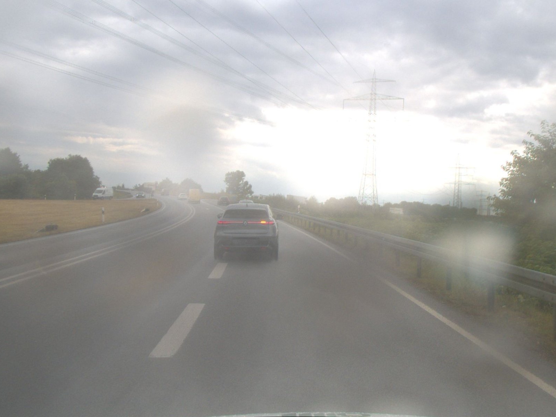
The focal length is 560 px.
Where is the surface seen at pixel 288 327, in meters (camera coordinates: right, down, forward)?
(0.14, 1.45, 7.17)

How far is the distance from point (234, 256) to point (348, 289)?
450 centimetres

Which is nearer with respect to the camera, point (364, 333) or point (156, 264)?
point (364, 333)

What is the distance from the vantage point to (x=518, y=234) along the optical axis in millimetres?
16594

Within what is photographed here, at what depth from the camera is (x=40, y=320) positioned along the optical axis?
7.65 meters

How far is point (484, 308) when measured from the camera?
28.2ft

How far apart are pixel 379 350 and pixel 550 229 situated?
12.6 m

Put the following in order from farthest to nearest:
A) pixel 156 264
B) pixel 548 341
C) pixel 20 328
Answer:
pixel 156 264 → pixel 20 328 → pixel 548 341

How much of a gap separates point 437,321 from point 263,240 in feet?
23.6

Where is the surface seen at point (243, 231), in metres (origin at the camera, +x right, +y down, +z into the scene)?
(-0.86, 0.56, 14.11)

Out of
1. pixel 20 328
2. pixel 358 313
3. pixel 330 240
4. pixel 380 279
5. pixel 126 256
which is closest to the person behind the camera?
pixel 20 328

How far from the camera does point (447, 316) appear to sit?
785cm

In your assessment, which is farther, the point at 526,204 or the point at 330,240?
the point at 330,240

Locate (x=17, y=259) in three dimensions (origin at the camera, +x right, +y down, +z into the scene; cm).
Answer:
(-707, 132, 1547)

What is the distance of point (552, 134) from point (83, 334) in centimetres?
1423

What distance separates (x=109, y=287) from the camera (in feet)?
34.7

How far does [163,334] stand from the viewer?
22.0ft

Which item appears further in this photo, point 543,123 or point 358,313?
point 543,123

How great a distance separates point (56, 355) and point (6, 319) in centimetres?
251

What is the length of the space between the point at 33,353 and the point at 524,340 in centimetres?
553

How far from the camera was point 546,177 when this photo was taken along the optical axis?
1422 centimetres

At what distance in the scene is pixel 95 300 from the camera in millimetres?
9224

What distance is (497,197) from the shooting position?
17.3 metres
